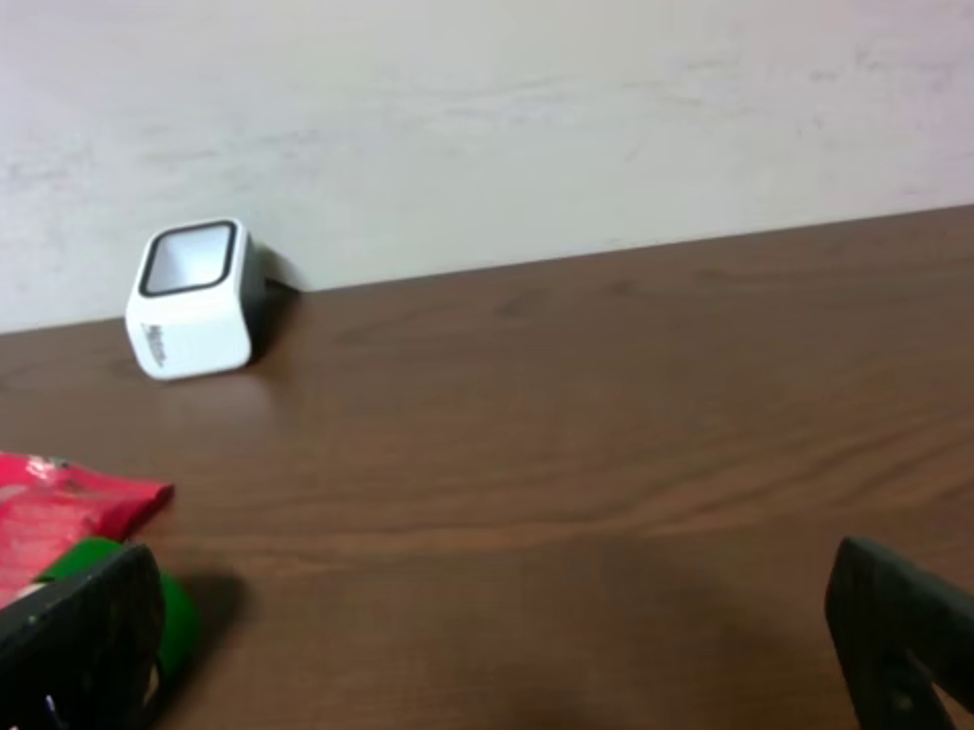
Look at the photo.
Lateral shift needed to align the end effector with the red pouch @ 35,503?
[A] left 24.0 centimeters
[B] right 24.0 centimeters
[A] left 24.0 centimeters
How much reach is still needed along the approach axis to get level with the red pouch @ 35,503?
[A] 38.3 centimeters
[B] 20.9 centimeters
[B] 20.9 centimeters
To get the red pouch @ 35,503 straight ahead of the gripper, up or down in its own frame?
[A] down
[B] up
[A] down
